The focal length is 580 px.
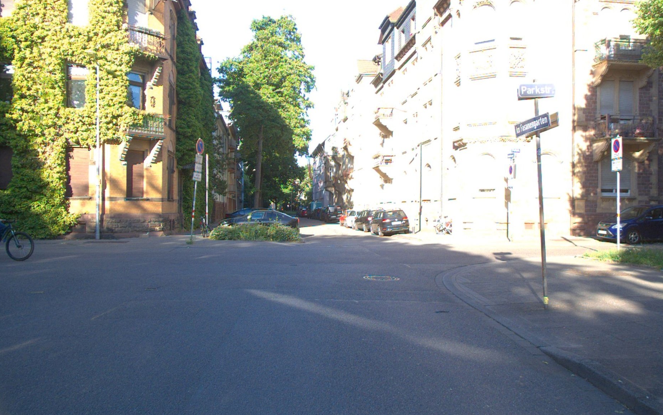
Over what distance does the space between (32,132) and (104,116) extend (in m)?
2.99

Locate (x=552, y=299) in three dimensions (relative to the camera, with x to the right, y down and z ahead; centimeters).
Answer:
(353, 139, 919)

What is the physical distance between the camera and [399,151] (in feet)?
144

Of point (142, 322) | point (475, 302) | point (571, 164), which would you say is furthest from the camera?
point (571, 164)

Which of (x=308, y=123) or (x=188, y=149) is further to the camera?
(x=308, y=123)

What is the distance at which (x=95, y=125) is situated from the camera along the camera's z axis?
976 inches

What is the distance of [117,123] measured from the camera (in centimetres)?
2497

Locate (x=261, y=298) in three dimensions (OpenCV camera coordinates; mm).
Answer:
(-1109, 1385, 9253)

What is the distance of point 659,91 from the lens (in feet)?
95.4

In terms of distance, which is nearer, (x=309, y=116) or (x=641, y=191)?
(x=641, y=191)

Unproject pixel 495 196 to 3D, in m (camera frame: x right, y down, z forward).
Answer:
(7.98, -0.54, 28.08)

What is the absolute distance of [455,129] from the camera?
1170 inches

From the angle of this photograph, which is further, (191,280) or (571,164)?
(571,164)

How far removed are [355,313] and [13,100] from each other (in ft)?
90.0

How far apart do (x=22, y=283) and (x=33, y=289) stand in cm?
111

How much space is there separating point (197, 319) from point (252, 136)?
44121mm

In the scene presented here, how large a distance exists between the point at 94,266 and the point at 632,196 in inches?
996

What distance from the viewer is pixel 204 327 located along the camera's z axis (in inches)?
278

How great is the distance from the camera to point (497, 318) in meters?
7.99

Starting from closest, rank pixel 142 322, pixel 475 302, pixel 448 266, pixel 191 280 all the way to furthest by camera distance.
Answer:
pixel 142 322, pixel 475 302, pixel 191 280, pixel 448 266

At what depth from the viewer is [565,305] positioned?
8.65 metres

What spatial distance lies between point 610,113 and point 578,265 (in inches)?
700

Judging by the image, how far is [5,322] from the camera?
7.69 meters
